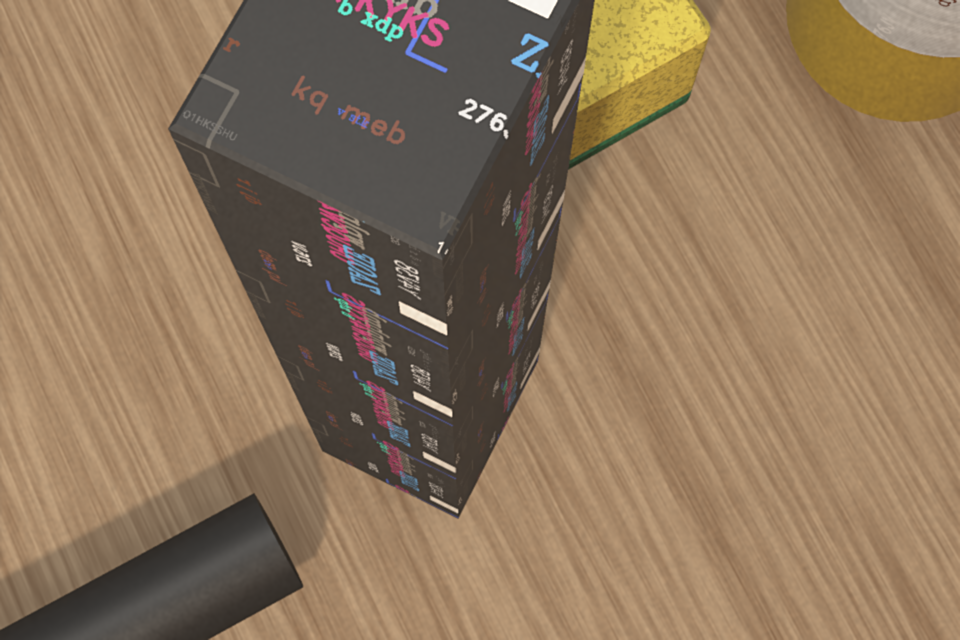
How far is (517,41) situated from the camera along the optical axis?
0.200m

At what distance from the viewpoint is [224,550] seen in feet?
1.208

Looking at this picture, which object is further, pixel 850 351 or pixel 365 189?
pixel 850 351

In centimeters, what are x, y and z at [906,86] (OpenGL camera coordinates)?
(10.4, 5.7, -40.2)

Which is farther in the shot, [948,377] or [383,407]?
[948,377]

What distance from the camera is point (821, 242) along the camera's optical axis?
16.31 inches

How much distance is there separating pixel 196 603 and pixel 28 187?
12.0cm

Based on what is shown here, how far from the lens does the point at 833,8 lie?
0.393m

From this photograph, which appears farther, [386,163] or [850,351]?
[850,351]

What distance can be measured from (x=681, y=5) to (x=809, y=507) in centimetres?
12.3

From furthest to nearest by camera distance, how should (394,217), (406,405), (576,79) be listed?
(406,405) > (576,79) > (394,217)

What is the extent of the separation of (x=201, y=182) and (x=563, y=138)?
61 millimetres

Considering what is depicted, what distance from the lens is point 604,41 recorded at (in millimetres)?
384

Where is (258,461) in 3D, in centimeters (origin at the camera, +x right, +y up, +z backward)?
(-5.4, -3.4, -39.9)

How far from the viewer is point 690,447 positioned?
400mm

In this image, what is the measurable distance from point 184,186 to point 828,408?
0.557 ft

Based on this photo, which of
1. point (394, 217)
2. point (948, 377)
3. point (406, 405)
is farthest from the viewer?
point (948, 377)

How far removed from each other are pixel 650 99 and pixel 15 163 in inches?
6.34

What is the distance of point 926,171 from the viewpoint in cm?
41.9

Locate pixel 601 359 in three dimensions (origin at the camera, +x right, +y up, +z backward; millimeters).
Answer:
(30, -10, -406)

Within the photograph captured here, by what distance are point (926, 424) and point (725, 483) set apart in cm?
5.2

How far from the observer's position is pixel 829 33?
40.2 cm

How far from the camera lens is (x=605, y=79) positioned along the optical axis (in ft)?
1.251
